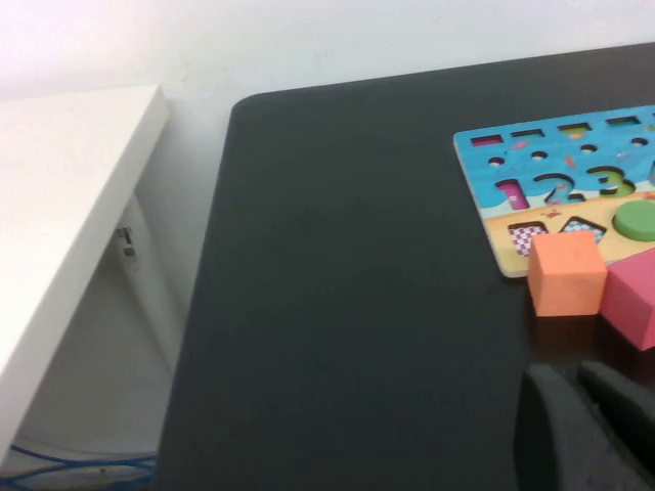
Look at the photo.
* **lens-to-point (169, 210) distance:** 696 mm.
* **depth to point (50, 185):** 464 mm.
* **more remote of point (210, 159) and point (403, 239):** Point (210, 159).
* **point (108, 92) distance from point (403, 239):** 361 mm.
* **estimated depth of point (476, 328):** 310 mm.
